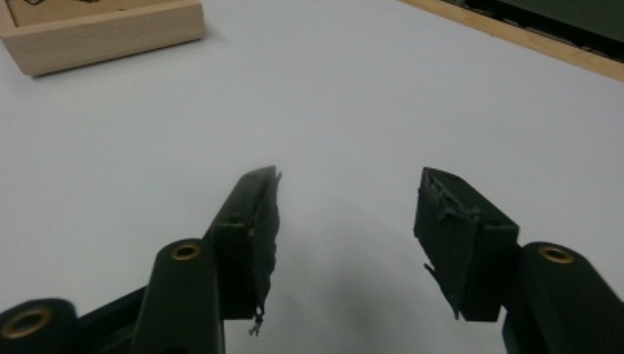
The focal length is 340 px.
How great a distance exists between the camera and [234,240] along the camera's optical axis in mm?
71

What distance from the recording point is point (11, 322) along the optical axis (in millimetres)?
54

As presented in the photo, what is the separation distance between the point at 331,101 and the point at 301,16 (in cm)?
12.4

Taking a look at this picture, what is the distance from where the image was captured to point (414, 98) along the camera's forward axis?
24.7 centimetres

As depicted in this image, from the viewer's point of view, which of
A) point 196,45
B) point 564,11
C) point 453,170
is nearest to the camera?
point 453,170

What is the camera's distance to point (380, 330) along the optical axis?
13.9cm

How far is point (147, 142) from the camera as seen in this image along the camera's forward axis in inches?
7.55

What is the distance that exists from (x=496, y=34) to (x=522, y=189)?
0.806 feet

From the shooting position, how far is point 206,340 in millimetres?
49

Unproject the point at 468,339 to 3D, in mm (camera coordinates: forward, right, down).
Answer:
(140, 66, 69)

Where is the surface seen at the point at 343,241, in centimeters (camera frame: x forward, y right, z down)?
(16.4, 1.6, 3.2)

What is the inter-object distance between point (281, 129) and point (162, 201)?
0.082 m

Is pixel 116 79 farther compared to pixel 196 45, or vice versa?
pixel 196 45

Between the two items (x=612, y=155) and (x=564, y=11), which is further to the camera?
(x=564, y=11)

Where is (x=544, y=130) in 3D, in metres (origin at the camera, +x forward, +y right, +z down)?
(0.239, 0.168, -0.033)

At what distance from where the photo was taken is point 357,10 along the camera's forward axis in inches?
13.07

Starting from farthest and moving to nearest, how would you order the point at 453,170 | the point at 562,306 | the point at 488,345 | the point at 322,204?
the point at 453,170, the point at 322,204, the point at 488,345, the point at 562,306

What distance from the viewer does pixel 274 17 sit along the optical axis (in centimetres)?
30.3

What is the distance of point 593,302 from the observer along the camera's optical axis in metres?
0.055

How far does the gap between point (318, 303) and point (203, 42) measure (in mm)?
219

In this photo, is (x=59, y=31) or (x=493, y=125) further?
(x=493, y=125)

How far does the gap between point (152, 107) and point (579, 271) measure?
0.724 ft

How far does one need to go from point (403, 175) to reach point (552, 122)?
0.461 feet
